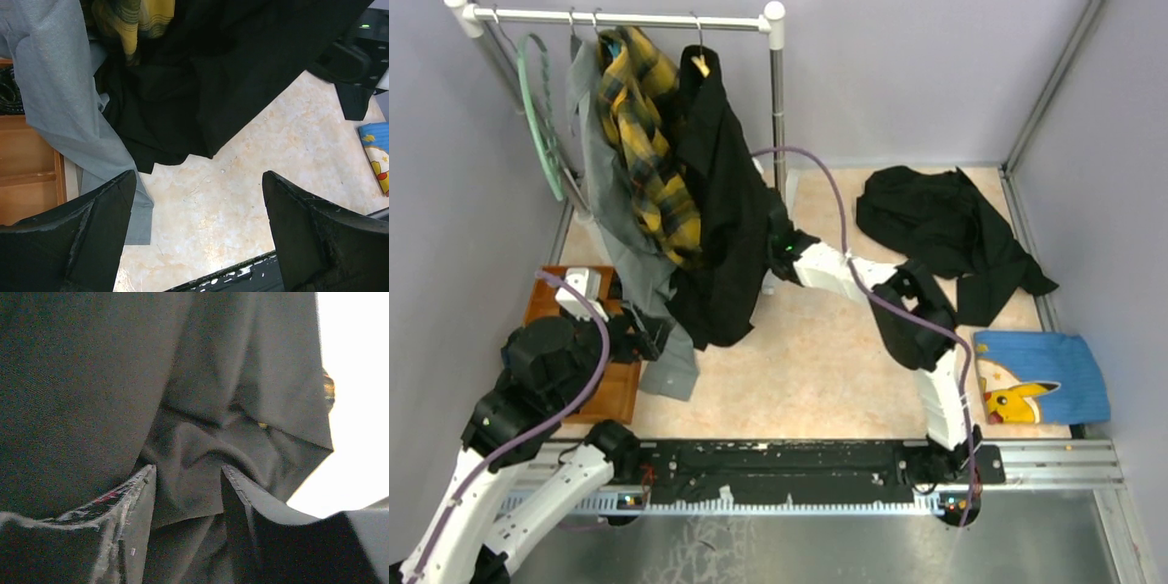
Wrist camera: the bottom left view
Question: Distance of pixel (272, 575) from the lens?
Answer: 6.4 cm

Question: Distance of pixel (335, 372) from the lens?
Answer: 37.6 cm

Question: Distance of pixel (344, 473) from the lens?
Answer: 30.3 cm

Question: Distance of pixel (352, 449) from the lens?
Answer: 31.6 cm

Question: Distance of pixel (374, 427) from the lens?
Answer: 32.5 cm

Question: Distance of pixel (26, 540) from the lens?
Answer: 3.8 cm

